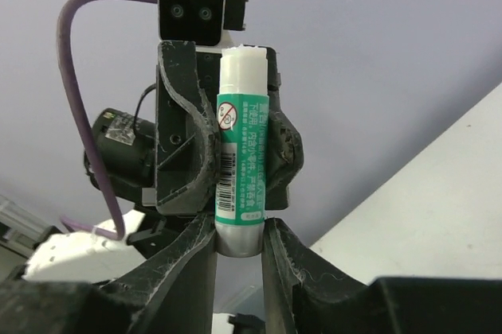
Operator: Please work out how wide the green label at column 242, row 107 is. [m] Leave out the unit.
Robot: 0.015
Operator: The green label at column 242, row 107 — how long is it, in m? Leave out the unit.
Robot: 0.046
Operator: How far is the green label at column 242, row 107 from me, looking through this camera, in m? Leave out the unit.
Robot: 0.121
